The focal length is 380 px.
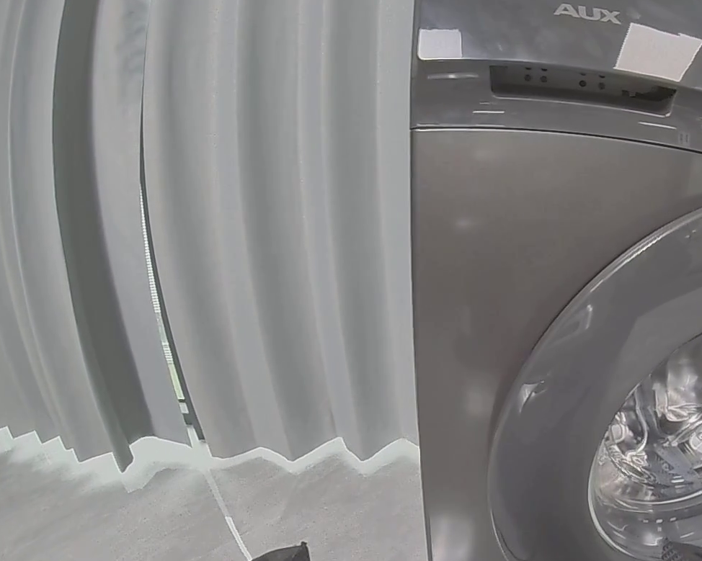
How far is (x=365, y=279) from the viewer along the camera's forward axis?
863 mm

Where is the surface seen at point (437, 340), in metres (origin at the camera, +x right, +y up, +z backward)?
(0.062, -0.043, -0.266)

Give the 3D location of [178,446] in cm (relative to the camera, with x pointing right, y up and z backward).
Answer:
(-54.5, -46.2, -106.8)

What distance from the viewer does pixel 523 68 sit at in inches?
7.96

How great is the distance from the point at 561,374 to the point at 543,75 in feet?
0.634

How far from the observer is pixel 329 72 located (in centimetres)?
76.1

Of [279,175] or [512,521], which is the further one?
[279,175]

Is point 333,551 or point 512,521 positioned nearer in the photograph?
point 512,521

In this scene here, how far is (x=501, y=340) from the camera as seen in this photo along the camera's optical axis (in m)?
0.249

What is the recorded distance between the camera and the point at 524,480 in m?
0.235

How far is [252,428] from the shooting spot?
104.1cm

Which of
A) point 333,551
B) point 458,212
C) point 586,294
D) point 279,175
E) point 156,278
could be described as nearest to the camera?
point 586,294

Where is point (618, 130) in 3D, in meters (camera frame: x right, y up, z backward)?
(0.159, 0.105, -0.195)

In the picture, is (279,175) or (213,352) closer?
(279,175)

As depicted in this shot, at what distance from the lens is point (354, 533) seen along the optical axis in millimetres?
714

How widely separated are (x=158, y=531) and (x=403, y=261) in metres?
0.869

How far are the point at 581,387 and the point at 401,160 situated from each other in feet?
2.190

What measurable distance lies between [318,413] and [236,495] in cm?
30.6

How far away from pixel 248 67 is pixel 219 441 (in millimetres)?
931

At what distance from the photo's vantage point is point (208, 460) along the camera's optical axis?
103.9 centimetres

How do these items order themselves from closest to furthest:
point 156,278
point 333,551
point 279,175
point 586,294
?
point 586,294, point 333,551, point 279,175, point 156,278

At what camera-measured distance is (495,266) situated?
241 mm

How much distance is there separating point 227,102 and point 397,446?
3.052 ft
